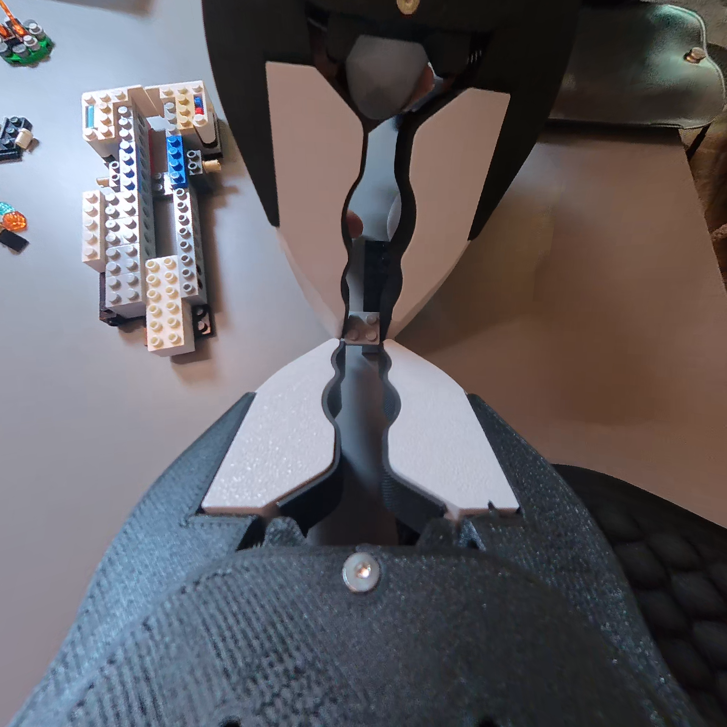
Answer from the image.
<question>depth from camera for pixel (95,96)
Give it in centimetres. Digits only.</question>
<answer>16.7</answer>
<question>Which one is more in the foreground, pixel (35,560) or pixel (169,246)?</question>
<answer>pixel (35,560)</answer>
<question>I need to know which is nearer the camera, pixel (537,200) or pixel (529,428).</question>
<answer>pixel (529,428)</answer>
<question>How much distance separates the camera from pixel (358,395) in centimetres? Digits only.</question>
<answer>14.8</answer>
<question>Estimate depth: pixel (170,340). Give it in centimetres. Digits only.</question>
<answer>13.8</answer>
